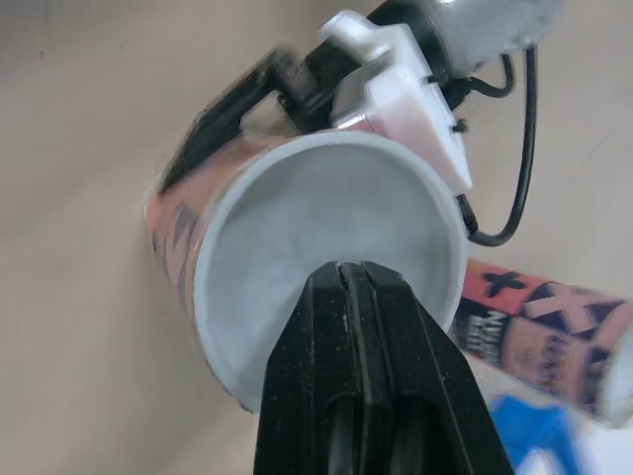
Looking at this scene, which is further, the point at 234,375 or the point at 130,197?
the point at 130,197

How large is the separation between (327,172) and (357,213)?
15mm

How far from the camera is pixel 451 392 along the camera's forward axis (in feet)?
0.191

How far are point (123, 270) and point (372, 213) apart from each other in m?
0.126

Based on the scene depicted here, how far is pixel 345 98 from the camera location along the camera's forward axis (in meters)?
0.128

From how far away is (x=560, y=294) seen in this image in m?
0.227

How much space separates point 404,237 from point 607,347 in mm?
156

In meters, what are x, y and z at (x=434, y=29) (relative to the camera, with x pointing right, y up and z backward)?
(0.046, 0.082, -0.151)

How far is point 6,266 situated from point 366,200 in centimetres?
14.9

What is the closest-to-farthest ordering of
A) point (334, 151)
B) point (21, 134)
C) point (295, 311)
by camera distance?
point (295, 311) < point (334, 151) < point (21, 134)

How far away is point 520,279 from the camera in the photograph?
249 millimetres

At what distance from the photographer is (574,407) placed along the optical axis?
20.0 cm

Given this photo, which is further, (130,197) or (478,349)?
(478,349)

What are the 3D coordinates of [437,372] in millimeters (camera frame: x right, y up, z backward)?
(19, -21, -60)

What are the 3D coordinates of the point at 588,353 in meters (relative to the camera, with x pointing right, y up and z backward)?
(0.139, -0.059, -0.195)

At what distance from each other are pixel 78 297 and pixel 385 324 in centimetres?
15.6

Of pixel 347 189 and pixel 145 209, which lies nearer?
pixel 347 189

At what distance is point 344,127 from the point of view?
122mm

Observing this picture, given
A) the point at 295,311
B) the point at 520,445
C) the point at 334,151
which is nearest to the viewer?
the point at 295,311

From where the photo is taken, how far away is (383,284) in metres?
0.077

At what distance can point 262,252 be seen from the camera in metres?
0.102

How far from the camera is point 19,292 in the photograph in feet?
0.518
